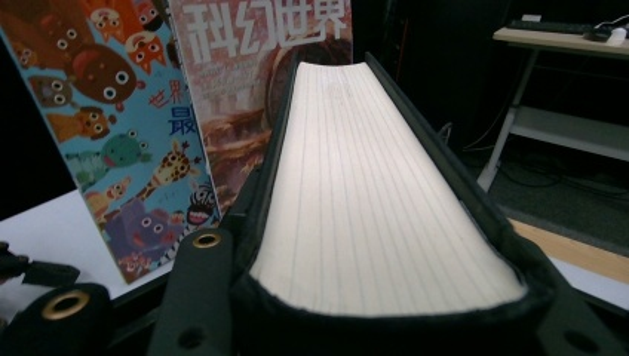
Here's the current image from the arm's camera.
Prompt: What distance is point 152,190 from the camera at? Answer in a sentence.
Response: I'd say 12.3 in.

Prompt: What's the camera depth reading for point 567,25? Answer in a sentence.
Response: I'd say 49.3 in.

Prompt: Can you tell how far point 48,288 is from the camera? Tell me briefly.
Response: Roughly 12.5 in from the viewpoint.

